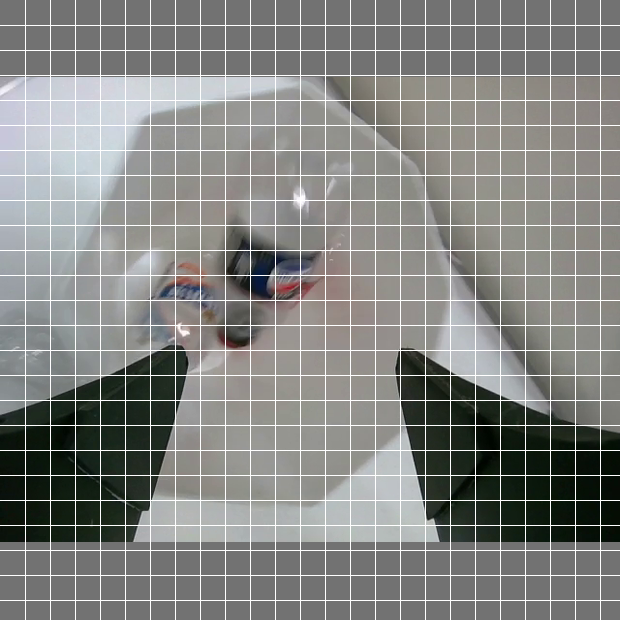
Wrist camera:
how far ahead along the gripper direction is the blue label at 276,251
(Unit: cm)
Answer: 14.0 cm
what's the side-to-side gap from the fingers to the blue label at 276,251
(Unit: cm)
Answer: left: 1.6 cm
